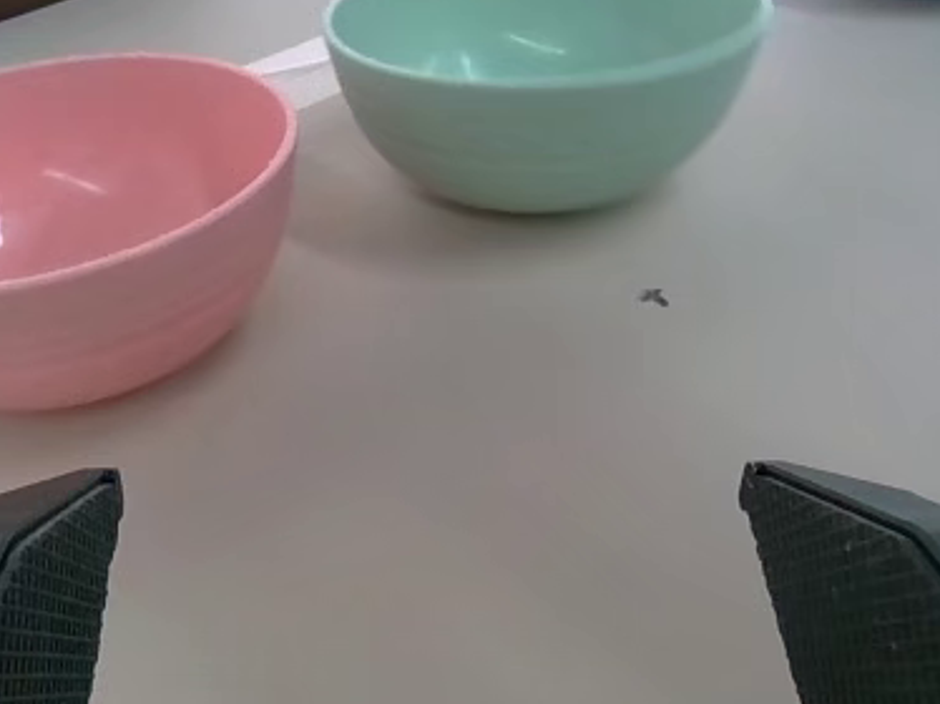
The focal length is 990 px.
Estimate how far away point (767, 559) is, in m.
0.10
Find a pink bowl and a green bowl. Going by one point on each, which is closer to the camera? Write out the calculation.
Pink bowl: at (38, 235), depth: about 31.9 cm
Green bowl: at (536, 31), depth: about 37.4 cm
Depths: 31.9 < 37.4
Closer: pink bowl
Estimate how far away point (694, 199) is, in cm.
31.4
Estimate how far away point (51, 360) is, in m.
0.23
